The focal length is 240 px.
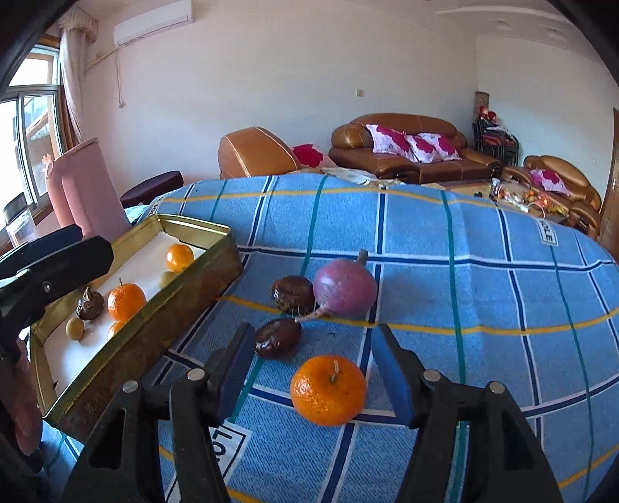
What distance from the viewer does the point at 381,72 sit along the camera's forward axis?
2032 millimetres

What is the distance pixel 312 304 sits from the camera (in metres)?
0.196

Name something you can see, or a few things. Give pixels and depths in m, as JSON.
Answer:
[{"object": "tray", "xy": [163, 310], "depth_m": 0.171}]

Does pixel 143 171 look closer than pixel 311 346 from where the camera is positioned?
No

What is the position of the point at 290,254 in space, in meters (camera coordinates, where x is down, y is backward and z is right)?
(-0.014, -0.270, -0.025)

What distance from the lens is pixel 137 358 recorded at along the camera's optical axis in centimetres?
15.0

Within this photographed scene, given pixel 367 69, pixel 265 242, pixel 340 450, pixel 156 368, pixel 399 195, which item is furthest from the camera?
pixel 367 69

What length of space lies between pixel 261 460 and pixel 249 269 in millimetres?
196

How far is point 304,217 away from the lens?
0.277 meters

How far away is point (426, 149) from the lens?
6.599 feet

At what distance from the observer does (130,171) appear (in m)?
1.748

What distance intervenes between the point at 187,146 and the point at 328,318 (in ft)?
7.978

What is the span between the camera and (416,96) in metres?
2.323

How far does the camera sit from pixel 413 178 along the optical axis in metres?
1.869

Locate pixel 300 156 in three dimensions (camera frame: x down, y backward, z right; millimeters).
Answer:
(-885, -1759, -95)

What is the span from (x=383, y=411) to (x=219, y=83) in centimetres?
255.6

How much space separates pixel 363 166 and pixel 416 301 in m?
1.978

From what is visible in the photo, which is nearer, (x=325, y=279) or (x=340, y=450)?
(x=340, y=450)
